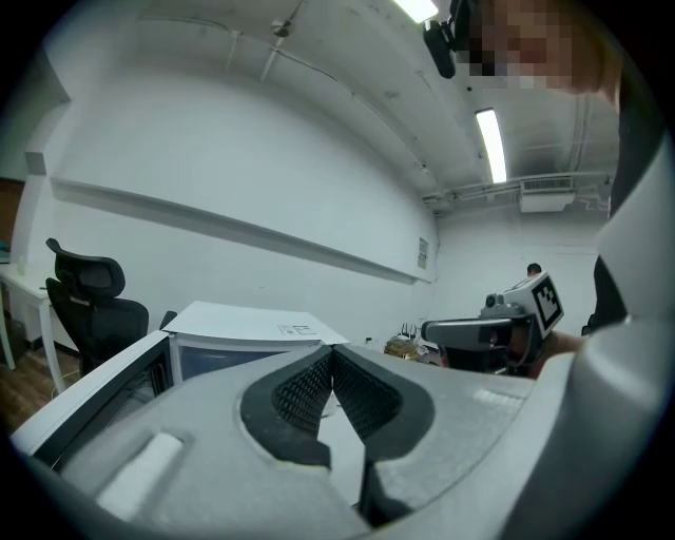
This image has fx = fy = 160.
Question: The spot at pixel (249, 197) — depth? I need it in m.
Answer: 1.13 m

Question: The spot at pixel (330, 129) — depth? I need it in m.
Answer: 1.53 m

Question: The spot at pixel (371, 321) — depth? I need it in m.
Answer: 2.23 m

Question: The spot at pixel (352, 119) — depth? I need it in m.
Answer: 1.54 m

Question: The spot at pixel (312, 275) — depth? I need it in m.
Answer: 1.66 m

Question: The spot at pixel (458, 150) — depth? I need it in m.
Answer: 1.66 m

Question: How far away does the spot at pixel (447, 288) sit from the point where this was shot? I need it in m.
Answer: 2.88 m

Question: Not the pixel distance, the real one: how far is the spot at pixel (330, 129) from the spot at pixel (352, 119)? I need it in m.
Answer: 0.33 m

